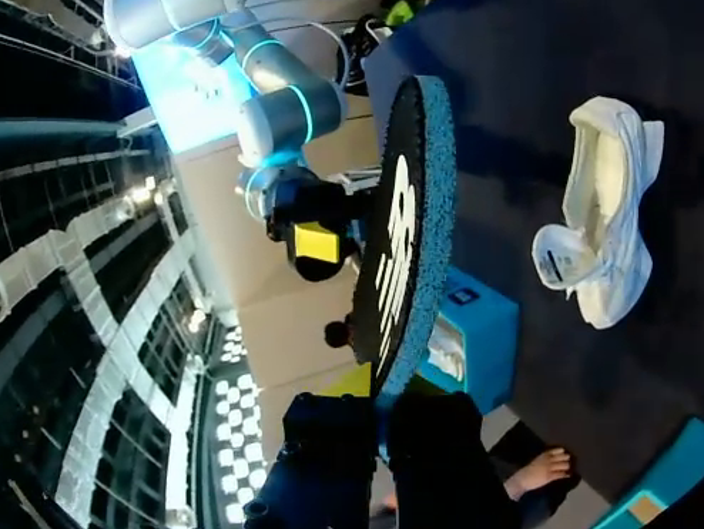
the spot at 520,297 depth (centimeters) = 51.6
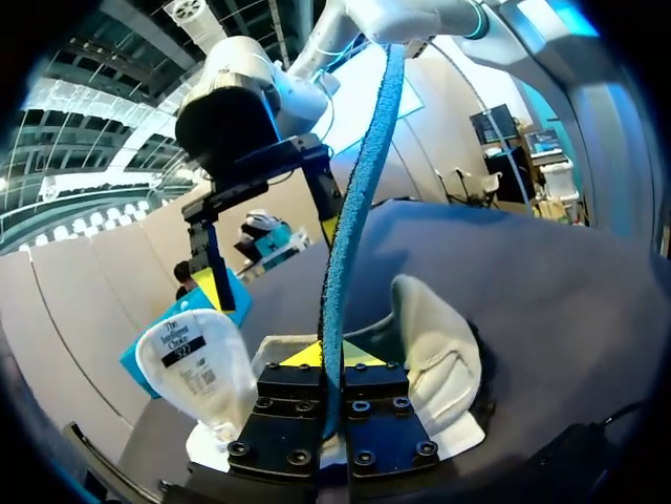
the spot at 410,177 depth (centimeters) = 198.9
